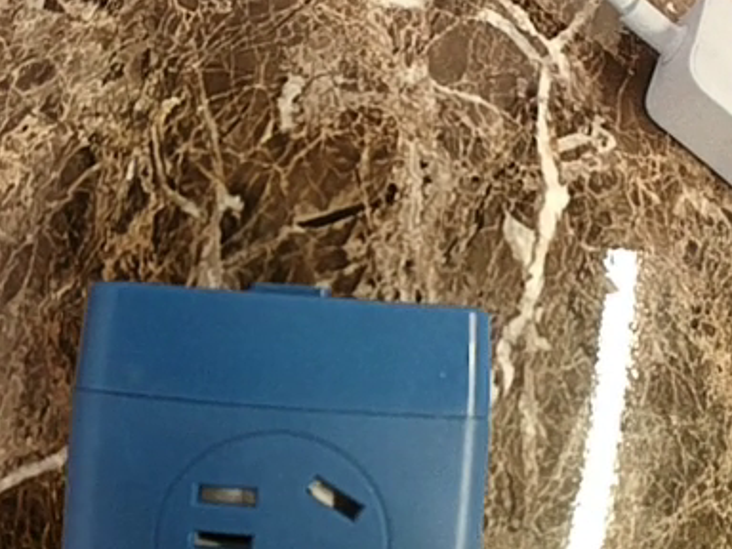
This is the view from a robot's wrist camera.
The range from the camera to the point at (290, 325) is 9.0 centimeters.
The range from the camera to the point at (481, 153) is 16.9 centimeters.
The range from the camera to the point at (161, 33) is 15.7 centimeters.
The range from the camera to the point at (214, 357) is 8.7 centimeters.
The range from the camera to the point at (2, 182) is 14.1 centimeters.
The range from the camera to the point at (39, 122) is 14.6 centimeters.
